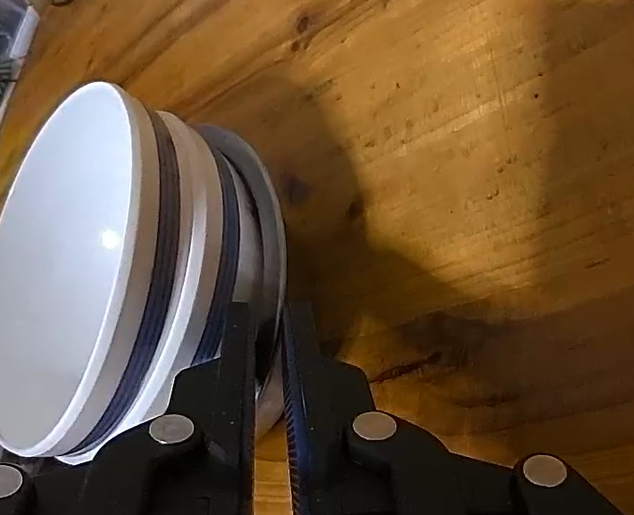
<question>20 centimeters: is pixel (301, 446) farther than that from the camera?
[A] Yes
[B] No</question>
<answer>[B]</answer>
<question>What depth would a depth sensor at the camera report for pixel (376, 131)?
[A] 12.0 centimeters
[B] 25.6 centimeters
[C] 17.5 centimeters
[D] 8.2 centimeters</question>
<answer>[C]</answer>
<question>What's the distance between pixel (511, 353) and pixel (46, 272)?
[A] 24.3 centimeters
[B] 14.9 centimeters</question>
<answer>[B]</answer>
<question>Is pixel (562, 294) more distant from the camera than 7.3 centimeters?
[A] No
[B] Yes</question>
<answer>[B]</answer>
<question>Which one is deeper in the image, pixel (588, 339) or pixel (46, 272)?
[A] pixel (46, 272)
[B] pixel (588, 339)</question>
<answer>[A]</answer>
<question>Need depth of pixel (454, 181) from the camera.
[A] 28.6 centimeters
[B] 7.9 centimeters
[C] 15.0 centimeters</question>
<answer>[C]</answer>
